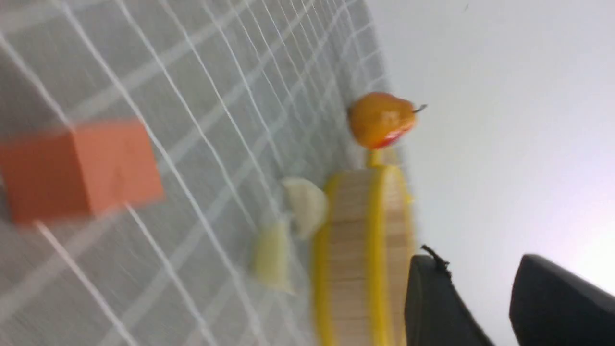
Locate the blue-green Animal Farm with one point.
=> Not visible
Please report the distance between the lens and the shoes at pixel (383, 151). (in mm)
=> Not found
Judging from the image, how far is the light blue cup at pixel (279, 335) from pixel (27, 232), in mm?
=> Not in frame
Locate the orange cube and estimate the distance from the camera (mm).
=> (79, 168), 141 mm
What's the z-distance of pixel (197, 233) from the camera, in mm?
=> 268 mm
